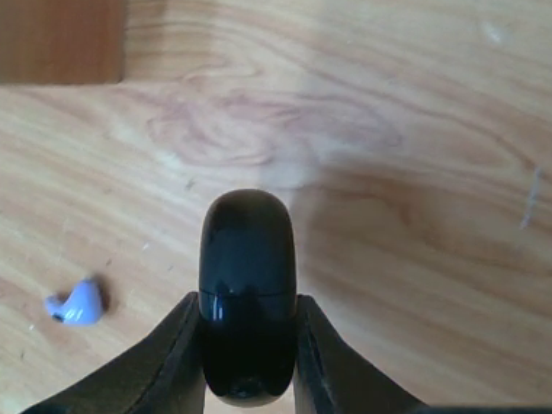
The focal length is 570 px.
Q: Compute the depth of the black earbud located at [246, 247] in camera coordinates. (in cm) Round it. Answer in a sentence.
A: In this image, the depth of the black earbud is roughly 11 cm.
